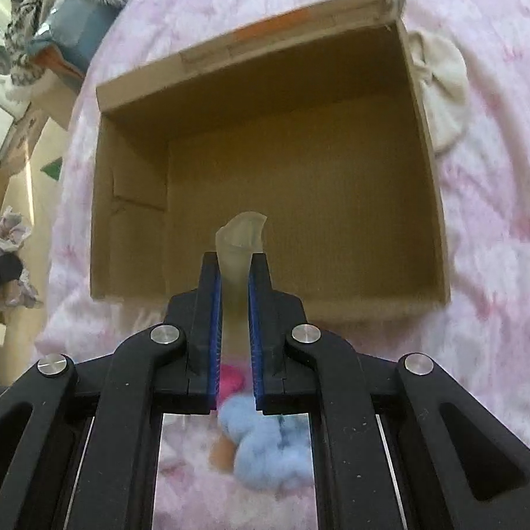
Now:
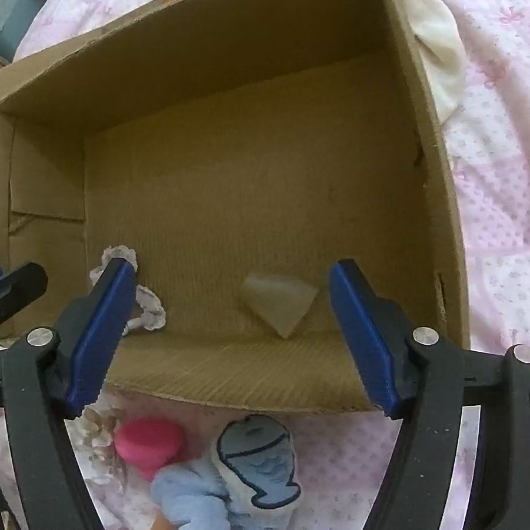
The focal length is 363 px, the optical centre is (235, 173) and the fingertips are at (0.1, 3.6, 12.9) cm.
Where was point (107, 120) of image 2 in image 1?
[192, 130]
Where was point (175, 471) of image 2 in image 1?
[240, 396]
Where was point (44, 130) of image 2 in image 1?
[139, 135]
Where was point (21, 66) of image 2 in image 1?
[121, 82]
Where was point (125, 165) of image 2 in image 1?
[201, 166]
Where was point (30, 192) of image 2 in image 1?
[129, 182]
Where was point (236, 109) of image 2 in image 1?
[294, 129]
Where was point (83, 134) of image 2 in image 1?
[168, 140]
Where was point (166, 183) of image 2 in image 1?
[235, 181]
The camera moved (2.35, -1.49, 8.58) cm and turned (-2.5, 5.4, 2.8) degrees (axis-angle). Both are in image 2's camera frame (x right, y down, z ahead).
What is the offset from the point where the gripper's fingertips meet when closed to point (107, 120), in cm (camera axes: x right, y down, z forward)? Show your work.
Same point in image 1: (192, 130)
Lens distortion: too large to triangulate
Estimated depth ≈ 28.9 cm
Right of the camera ≈ -10.7 cm
Down from the camera ≈ -4.5 cm
Offset = (right, down, depth) - fingertips = (-10.7, -4.5, 28.9) - (0.1, 3.6, 12.9) = (-10.8, -8.1, 16.0) cm
Would the fingertips close on that exact spot? no
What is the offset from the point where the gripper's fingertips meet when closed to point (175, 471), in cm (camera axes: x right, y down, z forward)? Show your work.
Same point in image 1: (240, 396)
Lens distortion: too large to triangulate
Estimated depth ≈ 15.5 cm
Right of the camera ≈ -3.4 cm
Down from the camera ≈ 17.3 cm
Offset = (right, down, depth) - fingertips = (-3.4, 17.3, 15.5) - (0.1, 3.6, 12.9) = (-3.5, 13.7, 2.6) cm
Would the fingertips close on that exact spot? no
